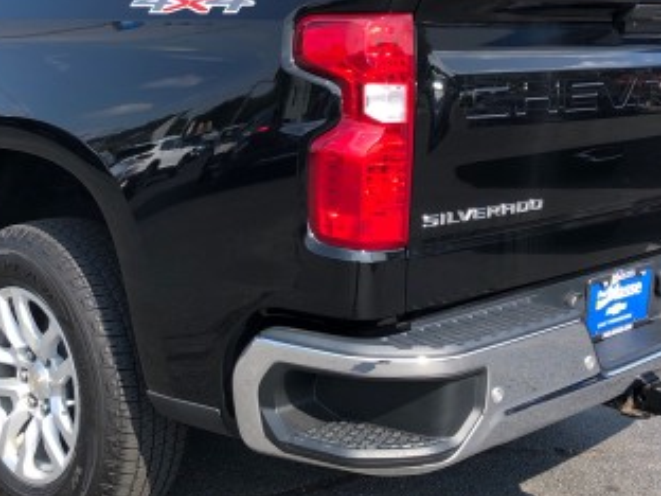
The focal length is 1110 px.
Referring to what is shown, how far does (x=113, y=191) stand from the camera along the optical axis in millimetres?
2678

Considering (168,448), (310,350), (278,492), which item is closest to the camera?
(310,350)

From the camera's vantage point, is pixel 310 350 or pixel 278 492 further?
pixel 278 492

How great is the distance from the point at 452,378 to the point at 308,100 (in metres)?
0.66

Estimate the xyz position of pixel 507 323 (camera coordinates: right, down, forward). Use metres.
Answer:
(0.40, 0.17, 2.62)

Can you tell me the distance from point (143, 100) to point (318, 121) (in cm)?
50

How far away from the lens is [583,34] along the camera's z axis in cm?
284

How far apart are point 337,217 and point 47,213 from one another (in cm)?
127

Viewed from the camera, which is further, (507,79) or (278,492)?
(278,492)

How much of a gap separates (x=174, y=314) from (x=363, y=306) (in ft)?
1.63

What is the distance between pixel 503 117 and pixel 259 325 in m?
0.74

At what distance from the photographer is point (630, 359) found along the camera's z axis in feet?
9.80

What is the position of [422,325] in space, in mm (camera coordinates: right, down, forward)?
(200, 168, 2515)

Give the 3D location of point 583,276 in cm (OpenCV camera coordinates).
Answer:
(65, 7, 298)

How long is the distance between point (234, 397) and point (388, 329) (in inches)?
15.0

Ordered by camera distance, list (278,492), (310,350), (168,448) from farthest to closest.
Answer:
(278,492) > (168,448) > (310,350)

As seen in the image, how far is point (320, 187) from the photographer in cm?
236

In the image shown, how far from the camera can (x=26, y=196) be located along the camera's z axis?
3313 mm

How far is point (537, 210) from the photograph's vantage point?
278cm

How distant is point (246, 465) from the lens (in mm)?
3665

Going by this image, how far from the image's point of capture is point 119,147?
265cm

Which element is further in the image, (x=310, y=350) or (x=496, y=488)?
(x=496, y=488)

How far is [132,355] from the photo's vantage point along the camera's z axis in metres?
2.81
